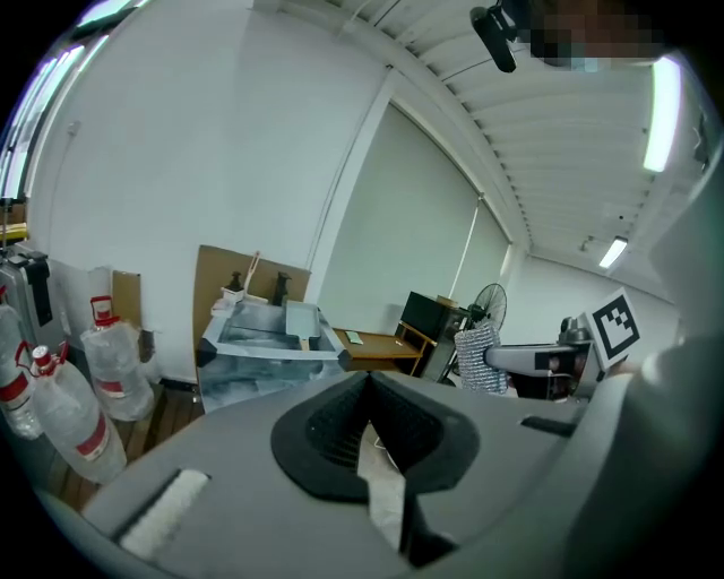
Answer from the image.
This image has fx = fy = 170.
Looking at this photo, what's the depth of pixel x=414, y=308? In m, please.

1.384 m or so.

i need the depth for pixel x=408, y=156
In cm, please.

Its depth is about 128.8 cm.

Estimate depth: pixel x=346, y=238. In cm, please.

123.6 cm.

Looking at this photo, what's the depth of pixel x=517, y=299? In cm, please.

I'd say 341.8 cm.

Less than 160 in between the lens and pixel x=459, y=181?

yes

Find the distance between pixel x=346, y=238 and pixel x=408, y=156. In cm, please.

Roughly 97.0 cm.

